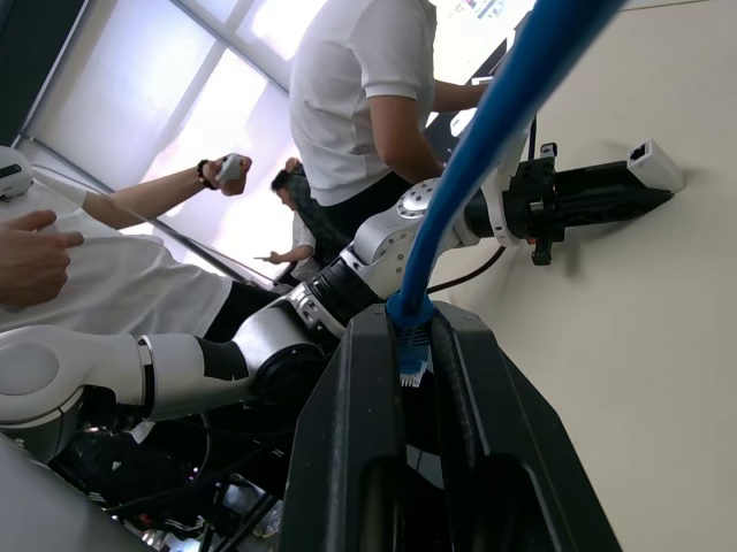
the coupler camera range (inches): 11.4
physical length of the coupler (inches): 1.6
